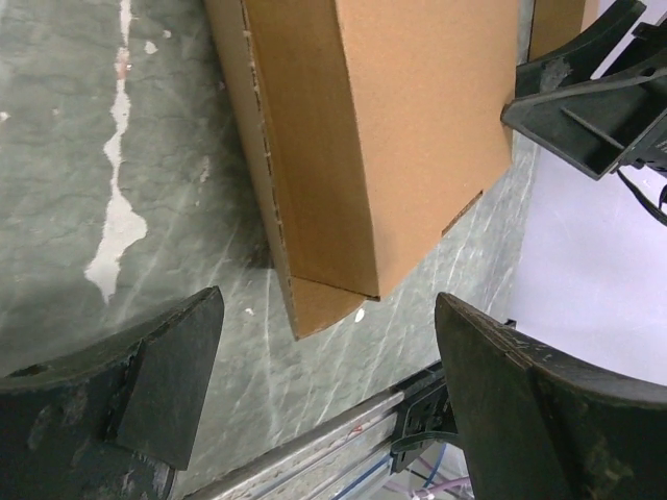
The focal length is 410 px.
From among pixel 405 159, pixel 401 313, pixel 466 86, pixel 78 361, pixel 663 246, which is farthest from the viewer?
pixel 663 246

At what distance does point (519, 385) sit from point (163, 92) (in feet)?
0.49

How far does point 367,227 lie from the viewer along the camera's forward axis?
0.16 metres

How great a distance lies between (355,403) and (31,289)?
0.23m

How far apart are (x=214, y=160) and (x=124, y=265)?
55mm

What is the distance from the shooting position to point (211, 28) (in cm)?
15.6

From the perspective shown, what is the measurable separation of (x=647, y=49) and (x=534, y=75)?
7.2 cm

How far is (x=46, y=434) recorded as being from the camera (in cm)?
5.8

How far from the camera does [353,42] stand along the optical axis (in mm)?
130

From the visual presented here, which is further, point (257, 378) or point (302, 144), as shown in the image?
point (257, 378)

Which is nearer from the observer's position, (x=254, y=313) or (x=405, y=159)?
(x=405, y=159)

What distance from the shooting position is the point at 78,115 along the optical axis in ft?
0.42

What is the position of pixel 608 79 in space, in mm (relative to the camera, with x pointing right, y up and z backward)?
(166, 104, -243)

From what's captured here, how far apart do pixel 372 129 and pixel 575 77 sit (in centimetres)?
23.9

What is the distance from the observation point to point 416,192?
183mm

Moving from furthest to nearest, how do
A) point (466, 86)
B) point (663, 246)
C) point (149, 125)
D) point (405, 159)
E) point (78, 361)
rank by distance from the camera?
point (663, 246) > point (466, 86) > point (405, 159) > point (149, 125) > point (78, 361)

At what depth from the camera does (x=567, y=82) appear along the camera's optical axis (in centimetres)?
29.9

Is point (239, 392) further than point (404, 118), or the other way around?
point (239, 392)

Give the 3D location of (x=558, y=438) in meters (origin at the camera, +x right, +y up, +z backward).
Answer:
(0.040, -0.033, -0.072)

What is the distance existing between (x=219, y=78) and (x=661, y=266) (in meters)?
0.63

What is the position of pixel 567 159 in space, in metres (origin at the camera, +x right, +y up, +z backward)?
(0.156, 0.062, -0.268)

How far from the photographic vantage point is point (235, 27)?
129mm

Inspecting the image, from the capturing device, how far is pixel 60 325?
137 millimetres
